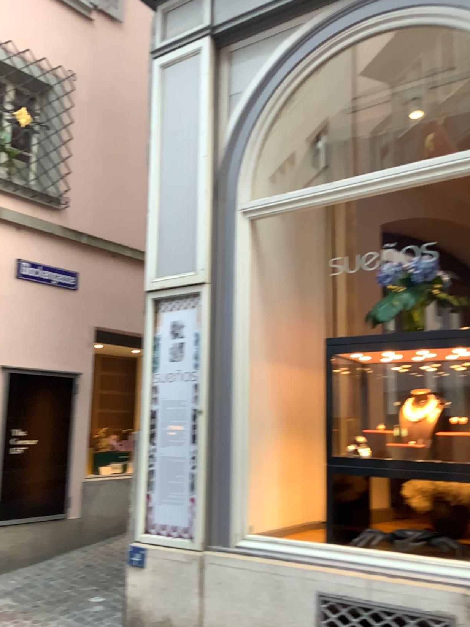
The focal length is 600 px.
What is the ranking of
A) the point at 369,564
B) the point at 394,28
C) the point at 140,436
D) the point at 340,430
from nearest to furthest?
the point at 369,564, the point at 394,28, the point at 140,436, the point at 340,430

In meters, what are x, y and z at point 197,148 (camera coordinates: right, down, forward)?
(-0.24, -1.09, 4.03)

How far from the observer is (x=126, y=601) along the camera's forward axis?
12.3ft

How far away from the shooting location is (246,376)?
147 inches

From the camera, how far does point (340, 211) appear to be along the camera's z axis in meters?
4.58

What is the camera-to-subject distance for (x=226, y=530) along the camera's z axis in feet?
11.7

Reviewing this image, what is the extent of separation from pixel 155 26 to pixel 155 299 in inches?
83.0

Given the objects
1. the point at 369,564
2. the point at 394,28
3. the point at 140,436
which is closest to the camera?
the point at 369,564

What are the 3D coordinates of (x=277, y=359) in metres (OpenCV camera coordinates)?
(0.29, 0.31, 4.00)

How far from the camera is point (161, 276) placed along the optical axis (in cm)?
392

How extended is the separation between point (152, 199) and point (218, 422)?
5.14 ft

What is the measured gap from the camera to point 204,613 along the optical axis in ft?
11.1

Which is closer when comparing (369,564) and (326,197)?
(369,564)

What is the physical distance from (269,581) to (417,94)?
10.4 ft

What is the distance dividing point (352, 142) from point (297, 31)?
95cm

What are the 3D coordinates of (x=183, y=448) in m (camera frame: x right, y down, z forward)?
(-0.32, 0.83, 3.73)

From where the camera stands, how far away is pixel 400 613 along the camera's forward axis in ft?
9.12

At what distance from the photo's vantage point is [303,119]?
159 inches

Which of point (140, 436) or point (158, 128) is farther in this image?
point (158, 128)

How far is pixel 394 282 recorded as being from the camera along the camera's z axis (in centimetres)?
351

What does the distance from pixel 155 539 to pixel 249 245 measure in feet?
6.35

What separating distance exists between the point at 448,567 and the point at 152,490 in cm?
190

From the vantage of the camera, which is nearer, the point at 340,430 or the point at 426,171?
the point at 426,171
